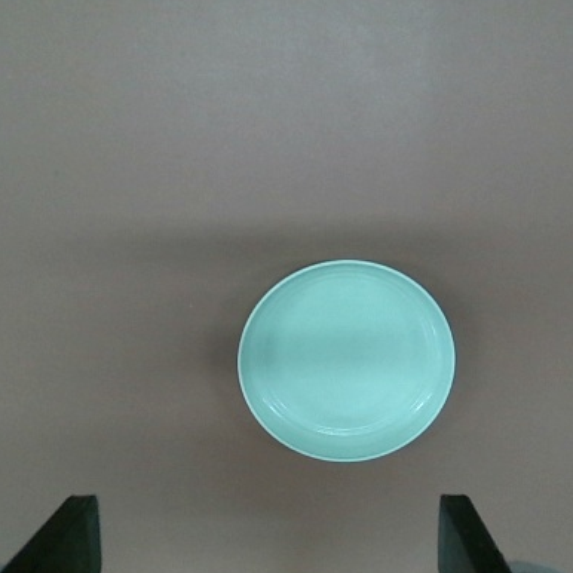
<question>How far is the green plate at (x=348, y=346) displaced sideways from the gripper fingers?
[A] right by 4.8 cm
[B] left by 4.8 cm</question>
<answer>[A]</answer>
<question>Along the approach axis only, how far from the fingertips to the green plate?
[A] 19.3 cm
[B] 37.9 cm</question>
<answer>[B]</answer>
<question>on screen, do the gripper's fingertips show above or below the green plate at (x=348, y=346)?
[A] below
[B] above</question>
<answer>[A]</answer>
